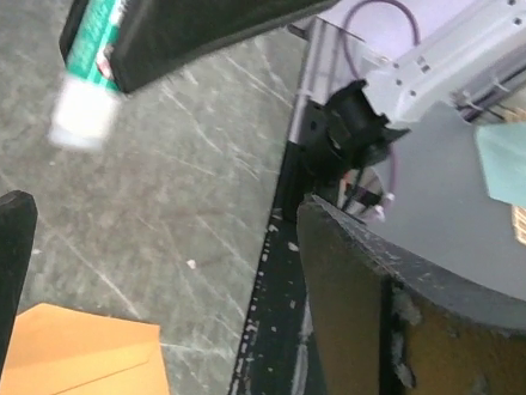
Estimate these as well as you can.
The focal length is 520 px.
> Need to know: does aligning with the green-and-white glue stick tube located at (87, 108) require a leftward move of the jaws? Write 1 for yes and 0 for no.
1
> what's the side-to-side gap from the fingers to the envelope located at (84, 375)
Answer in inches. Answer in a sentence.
With respect to the gripper tips, the lateral displacement of the envelope located at (84, 375) is 3.3 in left.
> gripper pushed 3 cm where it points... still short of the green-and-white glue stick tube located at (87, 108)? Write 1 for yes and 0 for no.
0
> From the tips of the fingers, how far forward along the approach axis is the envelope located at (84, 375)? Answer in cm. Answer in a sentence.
The envelope located at (84, 375) lies ahead of the gripper tips, along the gripper axis, by 4.6 cm.
